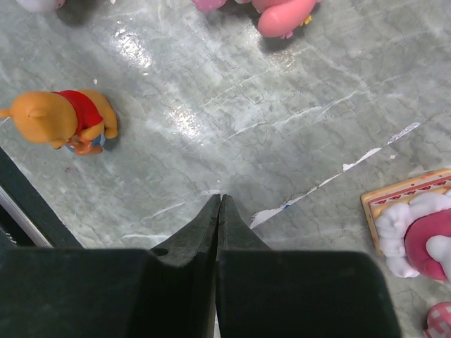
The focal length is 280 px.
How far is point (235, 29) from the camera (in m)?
0.145
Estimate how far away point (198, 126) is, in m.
0.159
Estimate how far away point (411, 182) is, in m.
0.146
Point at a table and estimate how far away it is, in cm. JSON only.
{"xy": [296, 141], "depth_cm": 15.4}
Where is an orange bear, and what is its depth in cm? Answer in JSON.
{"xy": [67, 121], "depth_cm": 12.9}
